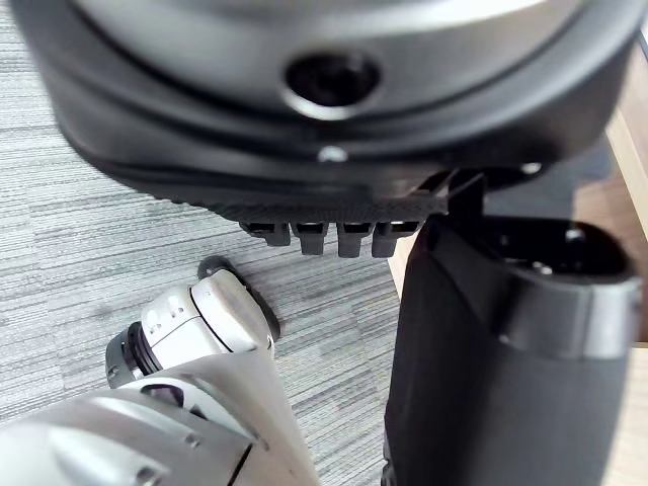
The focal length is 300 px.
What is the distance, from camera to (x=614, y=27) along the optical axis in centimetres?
3.6

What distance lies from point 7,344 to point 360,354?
0.578 m

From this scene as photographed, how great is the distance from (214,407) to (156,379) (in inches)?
1.39

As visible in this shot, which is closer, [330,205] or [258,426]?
[330,205]

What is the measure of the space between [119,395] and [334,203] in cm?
13.5

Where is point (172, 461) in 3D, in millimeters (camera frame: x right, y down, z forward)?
(-59, 71, 108)

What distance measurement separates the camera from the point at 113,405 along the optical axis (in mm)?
125

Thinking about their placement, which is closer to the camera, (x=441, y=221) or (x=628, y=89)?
(x=441, y=221)

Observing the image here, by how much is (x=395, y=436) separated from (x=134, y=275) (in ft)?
1.853

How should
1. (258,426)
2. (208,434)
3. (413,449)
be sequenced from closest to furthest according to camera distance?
(413,449), (208,434), (258,426)

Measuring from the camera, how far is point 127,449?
0.345ft

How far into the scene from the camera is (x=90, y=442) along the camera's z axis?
0.334 ft

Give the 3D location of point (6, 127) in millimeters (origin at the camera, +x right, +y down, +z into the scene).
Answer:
(-534, -217, 470)

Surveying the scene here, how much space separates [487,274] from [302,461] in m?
0.170

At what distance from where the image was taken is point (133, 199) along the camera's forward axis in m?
0.522

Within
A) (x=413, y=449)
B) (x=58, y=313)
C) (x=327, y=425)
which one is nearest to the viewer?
(x=413, y=449)

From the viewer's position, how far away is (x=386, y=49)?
0.038 metres

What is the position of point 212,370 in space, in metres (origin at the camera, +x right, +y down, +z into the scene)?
(-0.080, 0.068, 0.191)

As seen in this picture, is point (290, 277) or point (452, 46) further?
point (290, 277)

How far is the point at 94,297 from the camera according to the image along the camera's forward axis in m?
0.484

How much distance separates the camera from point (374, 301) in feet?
2.200

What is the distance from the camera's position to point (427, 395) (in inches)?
2.23

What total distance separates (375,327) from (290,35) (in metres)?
0.655
